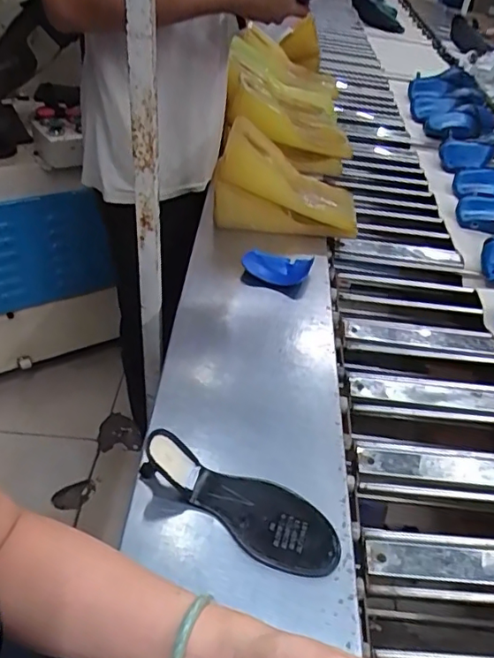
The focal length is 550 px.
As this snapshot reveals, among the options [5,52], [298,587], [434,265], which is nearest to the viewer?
[298,587]

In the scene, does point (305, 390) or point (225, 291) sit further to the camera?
point (225, 291)

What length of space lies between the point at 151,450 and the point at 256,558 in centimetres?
15.4

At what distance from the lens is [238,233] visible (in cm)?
105.8

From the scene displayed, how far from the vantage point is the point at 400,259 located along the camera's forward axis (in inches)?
43.66

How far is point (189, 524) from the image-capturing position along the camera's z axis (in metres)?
0.572

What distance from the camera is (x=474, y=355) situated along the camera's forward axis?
0.883m

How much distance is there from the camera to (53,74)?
4.729ft

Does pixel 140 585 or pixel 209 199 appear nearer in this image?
pixel 140 585

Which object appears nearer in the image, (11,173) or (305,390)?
(305,390)

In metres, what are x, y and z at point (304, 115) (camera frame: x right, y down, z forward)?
(0.140, -0.516, 1.356)

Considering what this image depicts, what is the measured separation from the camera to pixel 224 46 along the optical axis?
3.297ft

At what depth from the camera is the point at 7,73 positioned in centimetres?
128.9

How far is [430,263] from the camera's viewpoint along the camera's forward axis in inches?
43.88

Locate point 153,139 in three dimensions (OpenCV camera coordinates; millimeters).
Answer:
(-119, -243, 728)

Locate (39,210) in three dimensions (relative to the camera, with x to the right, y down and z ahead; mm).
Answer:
(-515, -292, 1415)

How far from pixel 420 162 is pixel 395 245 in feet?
1.730

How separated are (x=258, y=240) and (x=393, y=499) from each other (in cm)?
57.1

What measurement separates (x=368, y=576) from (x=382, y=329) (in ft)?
1.400

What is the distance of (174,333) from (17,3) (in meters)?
0.807

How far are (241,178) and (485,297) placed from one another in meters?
0.515

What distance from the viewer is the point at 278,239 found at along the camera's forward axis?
1059 millimetres

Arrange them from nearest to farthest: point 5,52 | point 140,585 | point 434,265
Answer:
point 140,585, point 434,265, point 5,52
